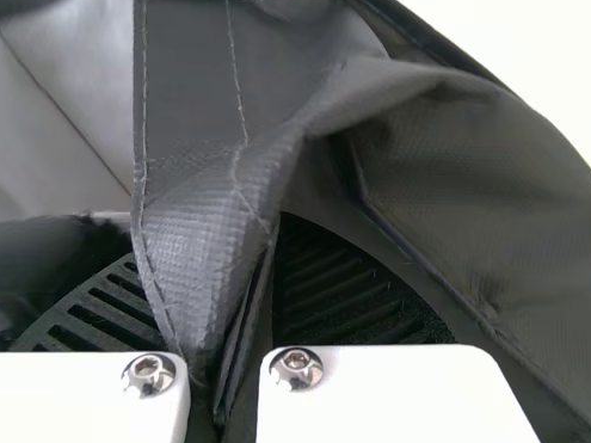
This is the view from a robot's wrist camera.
Query: So how far away from us is the spot at (436, 14) in this picture?
Result: About 17.0 in
Query: Not the pixel distance, the real one: how far is the spot at (525, 20) from the spot at (436, 14)?
Result: About 3.3 in
Query: distance from camera to the spot at (531, 81)?
Result: About 16.4 in
Query: Tell me the distance between the camera and the spot at (525, 20).
Result: About 14.7 in
Query: How far back from the lens is the spot at (571, 115)?
Result: About 16.3 in
